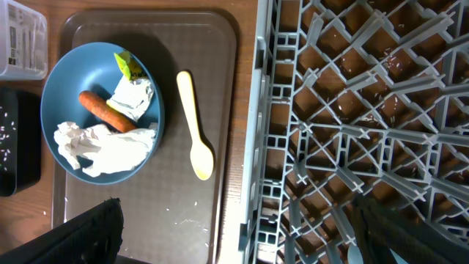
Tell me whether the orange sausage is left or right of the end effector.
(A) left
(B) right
(A) left
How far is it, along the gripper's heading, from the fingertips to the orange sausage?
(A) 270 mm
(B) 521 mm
(A) 270 mm
